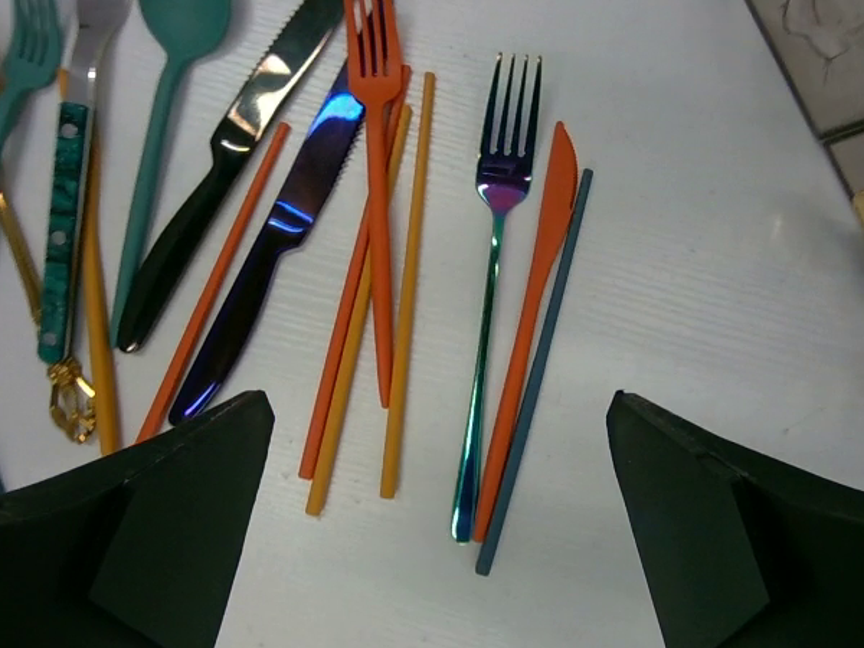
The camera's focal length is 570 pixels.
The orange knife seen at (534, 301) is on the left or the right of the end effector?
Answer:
right
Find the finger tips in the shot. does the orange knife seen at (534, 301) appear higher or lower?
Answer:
higher
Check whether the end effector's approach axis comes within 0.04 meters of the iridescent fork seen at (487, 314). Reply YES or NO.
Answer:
NO
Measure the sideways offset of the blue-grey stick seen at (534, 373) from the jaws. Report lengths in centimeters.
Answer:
right: 4.4 centimeters
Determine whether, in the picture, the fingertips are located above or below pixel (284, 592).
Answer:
above
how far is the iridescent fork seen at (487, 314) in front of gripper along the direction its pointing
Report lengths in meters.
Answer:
0.086 meters
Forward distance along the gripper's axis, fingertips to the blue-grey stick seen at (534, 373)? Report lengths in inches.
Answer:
2.7 inches
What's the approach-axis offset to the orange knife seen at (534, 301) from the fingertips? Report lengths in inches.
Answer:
3.5 inches
